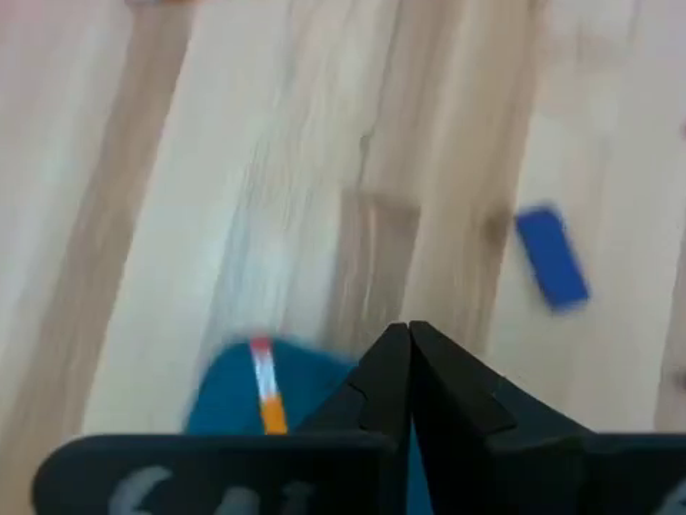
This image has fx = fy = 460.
**I'd like the distance from the camera to the blue eraser at 552,258.
A. 6.6 cm
B. 21.3 cm
C. 3.7 cm
D. 11.9 cm**
B

**what depth is the orange pencil at 269,405 at
A. 4.7 cm
B. 2.3 cm
C. 9.9 cm
D. 20.8 cm**
D

**What's the depth to the spot at pixel 7,20?
A. 11.1 cm
B. 48.6 cm
C. 23.2 cm**
C

**From where this photo was taken, how far away is the spot at pixel 419,146?
A. 10.7 cm
B. 15.6 cm
C. 22.6 cm**
C

